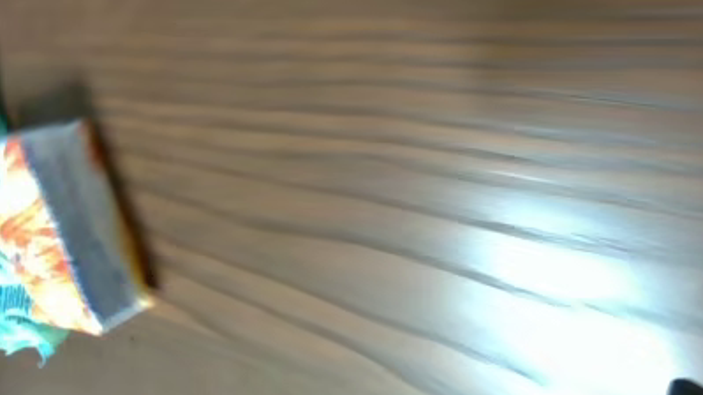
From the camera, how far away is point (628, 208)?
120 millimetres

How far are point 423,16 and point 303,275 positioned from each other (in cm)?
9.0

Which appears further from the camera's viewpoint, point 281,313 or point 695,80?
point 281,313

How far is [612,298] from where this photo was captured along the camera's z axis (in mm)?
129

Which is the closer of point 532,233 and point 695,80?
point 695,80

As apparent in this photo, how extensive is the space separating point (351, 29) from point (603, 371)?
10.6 centimetres

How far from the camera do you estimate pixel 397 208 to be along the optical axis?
6.09 inches

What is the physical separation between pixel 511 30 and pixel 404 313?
0.084 m

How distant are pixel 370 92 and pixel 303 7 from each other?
2.8cm

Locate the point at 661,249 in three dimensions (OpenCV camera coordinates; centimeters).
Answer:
(6.8, 1.1, 11.9)

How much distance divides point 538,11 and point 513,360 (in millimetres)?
89

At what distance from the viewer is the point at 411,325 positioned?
166 mm

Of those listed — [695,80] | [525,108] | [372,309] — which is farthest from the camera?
[372,309]

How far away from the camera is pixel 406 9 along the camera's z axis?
13.4 cm

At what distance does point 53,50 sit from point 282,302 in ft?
0.399

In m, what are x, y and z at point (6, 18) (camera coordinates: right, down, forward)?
(-0.126, -0.065, 0.223)

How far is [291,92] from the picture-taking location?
0.161 m

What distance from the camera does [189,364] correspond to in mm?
240

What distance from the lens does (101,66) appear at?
0.203 metres

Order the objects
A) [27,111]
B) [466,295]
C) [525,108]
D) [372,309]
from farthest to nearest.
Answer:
1. [27,111]
2. [372,309]
3. [466,295]
4. [525,108]

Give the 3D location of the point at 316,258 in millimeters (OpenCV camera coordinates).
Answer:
(-10, 19, 178)

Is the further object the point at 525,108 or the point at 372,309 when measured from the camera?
the point at 372,309

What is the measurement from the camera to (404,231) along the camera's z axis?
0.156 metres
